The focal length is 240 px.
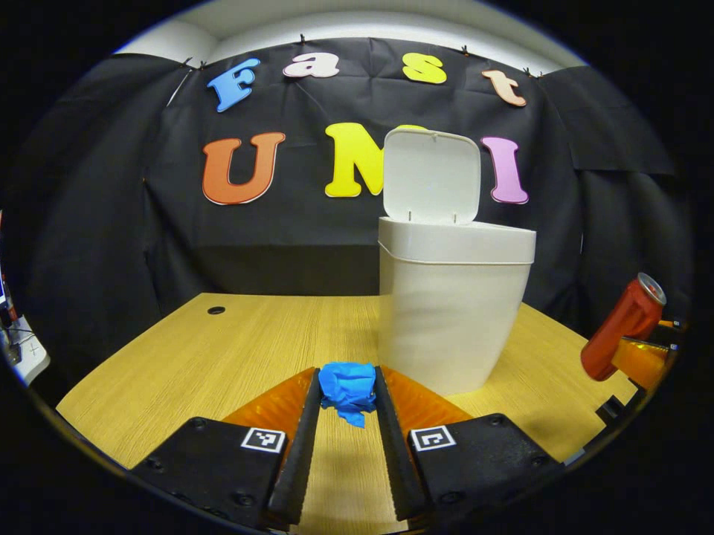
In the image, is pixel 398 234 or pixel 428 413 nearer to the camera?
pixel 428 413

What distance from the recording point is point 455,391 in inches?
10.72

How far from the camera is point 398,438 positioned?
0.212 feet

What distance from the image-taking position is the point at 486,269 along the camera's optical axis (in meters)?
0.219

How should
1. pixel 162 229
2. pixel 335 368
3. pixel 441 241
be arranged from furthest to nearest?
pixel 162 229 > pixel 441 241 > pixel 335 368

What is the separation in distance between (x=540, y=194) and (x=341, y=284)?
83.9 centimetres

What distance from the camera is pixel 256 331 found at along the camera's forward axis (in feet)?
1.493

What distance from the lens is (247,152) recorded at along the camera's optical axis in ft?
1.961

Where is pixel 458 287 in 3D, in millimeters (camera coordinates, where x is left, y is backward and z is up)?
(-103, -225, -23)

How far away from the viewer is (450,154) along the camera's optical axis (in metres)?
0.340

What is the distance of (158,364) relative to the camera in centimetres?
27.5

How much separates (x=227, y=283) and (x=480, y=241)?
71.0cm

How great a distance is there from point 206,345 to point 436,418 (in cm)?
45.1

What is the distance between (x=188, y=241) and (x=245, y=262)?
218 mm

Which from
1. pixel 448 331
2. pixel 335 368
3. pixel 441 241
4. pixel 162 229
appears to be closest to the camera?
pixel 335 368

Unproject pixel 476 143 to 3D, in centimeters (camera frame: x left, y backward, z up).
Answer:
(-40.7, -63.3, 48.1)

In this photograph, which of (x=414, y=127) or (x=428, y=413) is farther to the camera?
(x=414, y=127)

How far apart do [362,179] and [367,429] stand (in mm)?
668

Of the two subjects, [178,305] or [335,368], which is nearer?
[335,368]

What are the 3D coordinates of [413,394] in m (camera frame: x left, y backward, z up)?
(-0.029, -0.101, -0.072)

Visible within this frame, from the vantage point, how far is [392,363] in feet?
0.895

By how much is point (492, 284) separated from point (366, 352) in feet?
0.883

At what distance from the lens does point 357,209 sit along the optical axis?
67.0 centimetres
